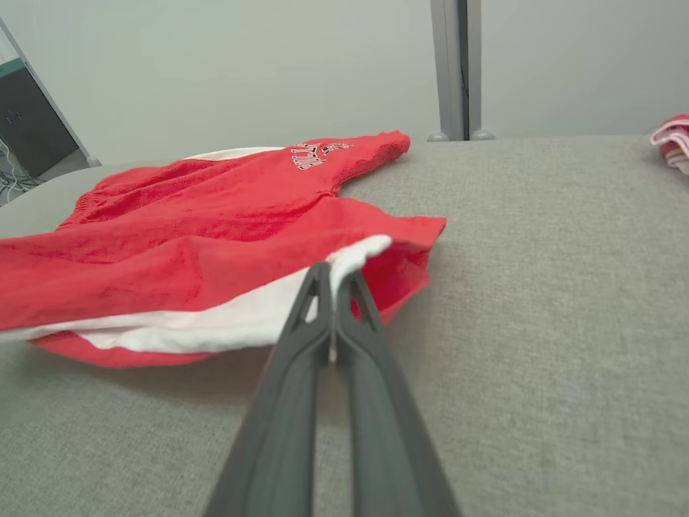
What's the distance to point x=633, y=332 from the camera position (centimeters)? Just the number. 15.8
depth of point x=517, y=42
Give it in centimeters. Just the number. 51.3
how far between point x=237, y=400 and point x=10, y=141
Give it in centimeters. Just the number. 219.1
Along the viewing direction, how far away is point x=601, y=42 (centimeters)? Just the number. 47.8
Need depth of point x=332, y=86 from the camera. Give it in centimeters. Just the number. 65.0
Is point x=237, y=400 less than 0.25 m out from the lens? yes
